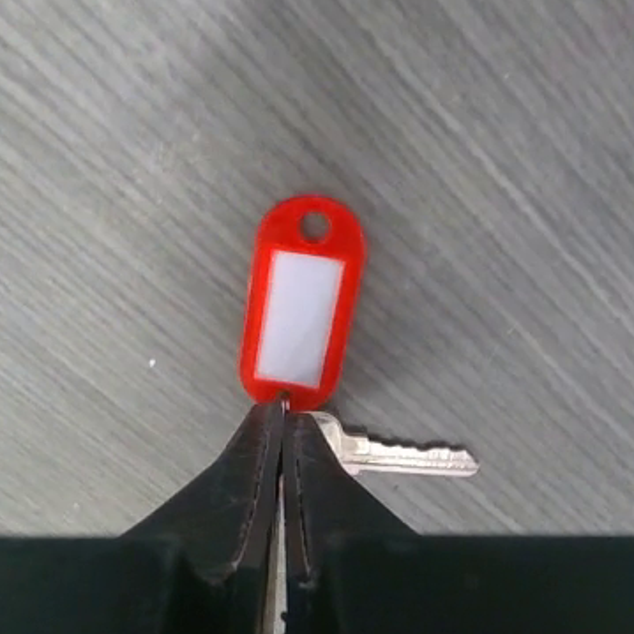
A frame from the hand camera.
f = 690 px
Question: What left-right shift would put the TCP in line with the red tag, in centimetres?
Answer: 0.6 right

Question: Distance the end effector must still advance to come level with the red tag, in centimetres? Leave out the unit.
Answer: 1.6

